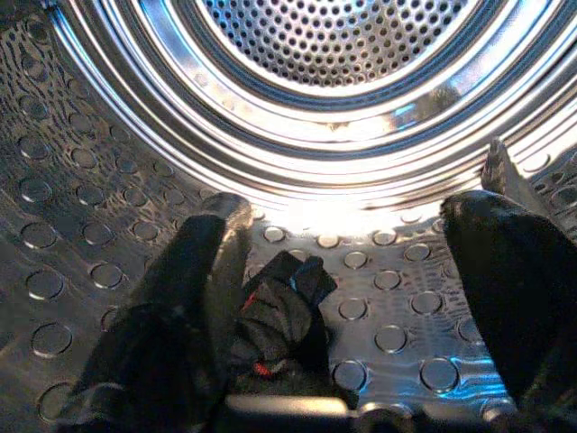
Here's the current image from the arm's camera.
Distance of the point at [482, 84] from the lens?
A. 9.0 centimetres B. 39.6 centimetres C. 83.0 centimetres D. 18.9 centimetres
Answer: B
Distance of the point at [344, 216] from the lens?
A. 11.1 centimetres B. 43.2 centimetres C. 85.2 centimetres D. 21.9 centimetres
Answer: B
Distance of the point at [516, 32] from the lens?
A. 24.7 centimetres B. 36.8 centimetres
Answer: B
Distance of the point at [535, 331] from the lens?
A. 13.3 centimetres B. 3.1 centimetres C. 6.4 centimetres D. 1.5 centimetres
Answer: C
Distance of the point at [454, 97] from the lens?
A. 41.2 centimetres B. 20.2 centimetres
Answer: A
